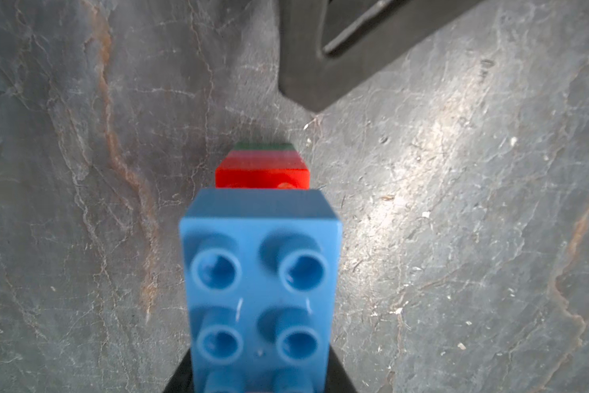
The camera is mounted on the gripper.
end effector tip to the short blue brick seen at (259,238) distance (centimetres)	6
